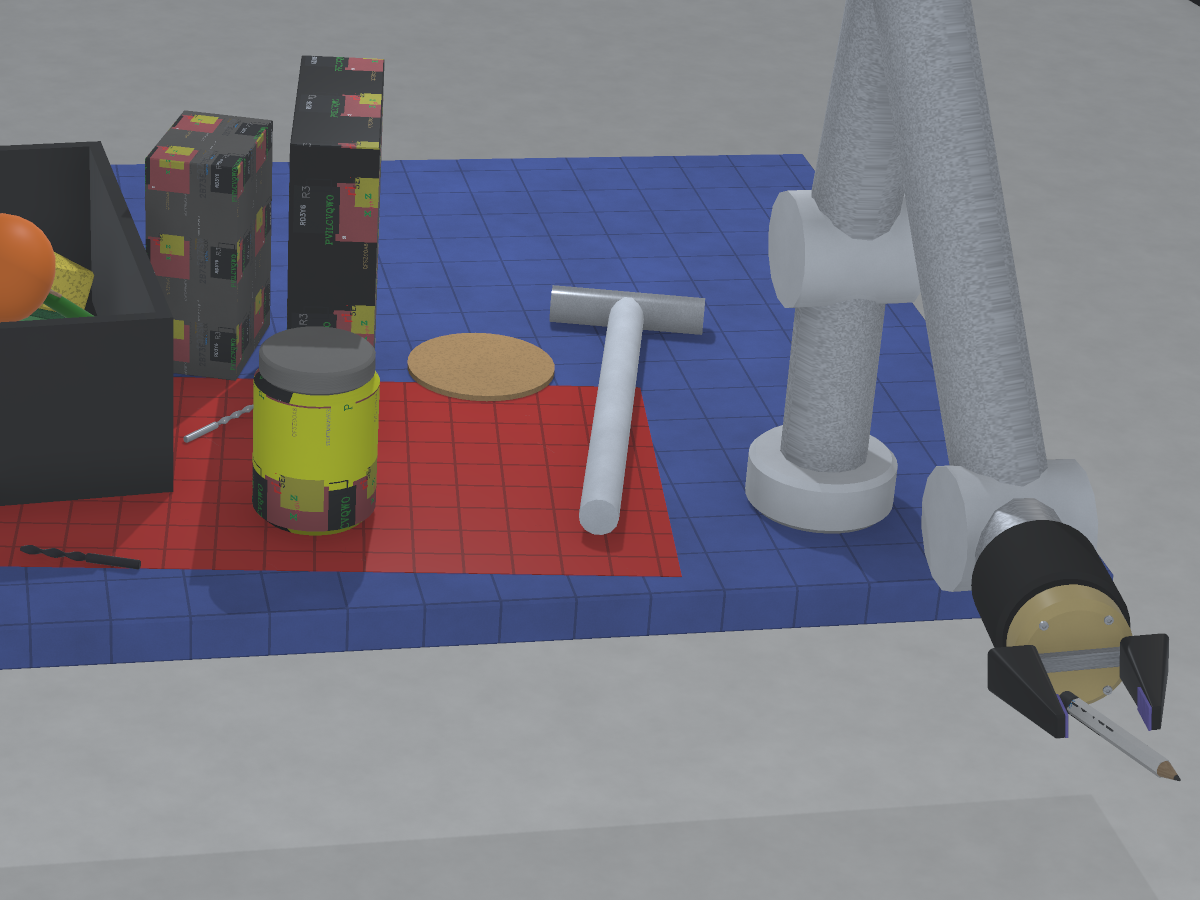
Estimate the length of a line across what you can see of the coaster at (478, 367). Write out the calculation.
True size ≈ 10.1 cm
Opposite edges: (407, 367), (553, 367)
Size in the image = 553 − 407 = 146 px
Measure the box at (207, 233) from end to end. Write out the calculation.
True size ≈ 17.9 cm
Opposite edges: (205, 376), (209, 113)
Size in the image = √((209 − 205)² + (376 − 113)²) = 263 px
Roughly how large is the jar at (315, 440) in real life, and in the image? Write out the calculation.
True size ≈ 12.7 cm
Opposite edges: (314, 534), (317, 326)
Size in the image = √((317 − 314)² + (534 − 326)²) = 208 px
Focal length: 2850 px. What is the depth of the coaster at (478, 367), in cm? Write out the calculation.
Depth = focal length × true size / size in the image = 2850 × 10.1 / 146 = 197.2 cm
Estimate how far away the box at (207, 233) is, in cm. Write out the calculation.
Depth = focal length × true size / size in the image = 2850 × 17.9 / 263 = 194.0 cm
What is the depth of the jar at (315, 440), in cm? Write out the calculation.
Depth = focal length × true size / size in the image = 2850 × 12.7 / 208 = 174.0 cm
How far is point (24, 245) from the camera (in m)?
1.79
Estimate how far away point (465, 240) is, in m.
2.18
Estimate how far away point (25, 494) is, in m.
1.76
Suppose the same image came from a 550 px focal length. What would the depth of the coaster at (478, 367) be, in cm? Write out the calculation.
Depth = focal length × true size / size in the image = 550 × 10.1 / 146 = 38.0 cm
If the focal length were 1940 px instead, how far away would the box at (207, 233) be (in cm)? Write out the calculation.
Depth = focal length × true size / size in the image = 1940 × 17.9 / 263 = 132.0 cm
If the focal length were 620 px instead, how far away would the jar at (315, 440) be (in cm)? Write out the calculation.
Depth = focal length × true size / size in the image = 620 × 12.7 / 208 = 37.9 cm
